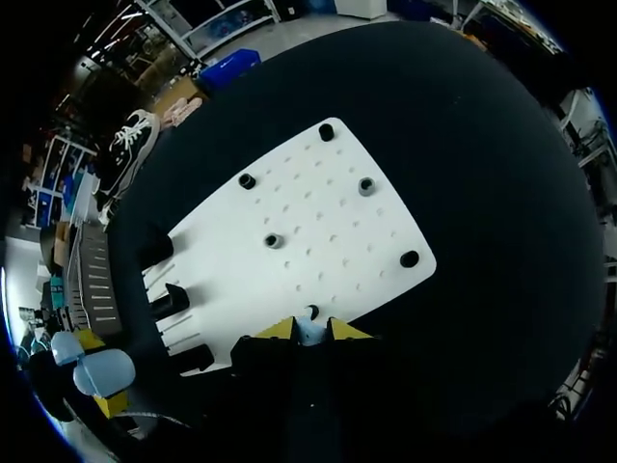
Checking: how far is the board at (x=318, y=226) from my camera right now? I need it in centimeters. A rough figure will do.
15
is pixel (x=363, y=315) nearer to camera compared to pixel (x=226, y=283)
Yes.
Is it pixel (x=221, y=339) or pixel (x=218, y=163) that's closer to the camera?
pixel (x=221, y=339)
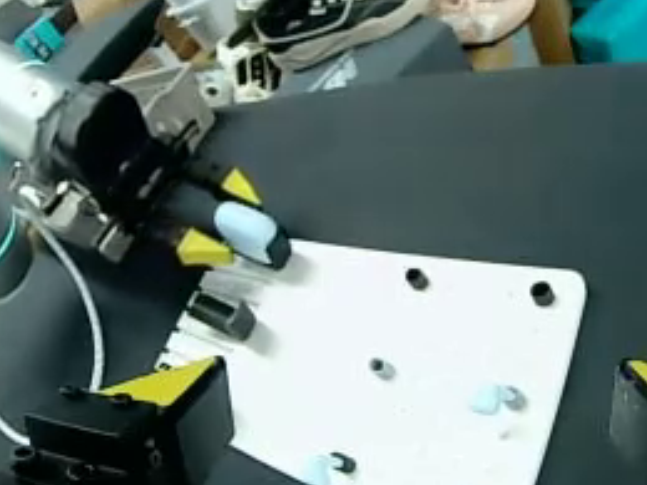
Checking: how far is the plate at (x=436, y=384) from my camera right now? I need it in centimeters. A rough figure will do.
28
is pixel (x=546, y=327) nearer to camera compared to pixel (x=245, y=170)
Yes.
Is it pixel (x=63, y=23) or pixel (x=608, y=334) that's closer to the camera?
pixel (x=608, y=334)
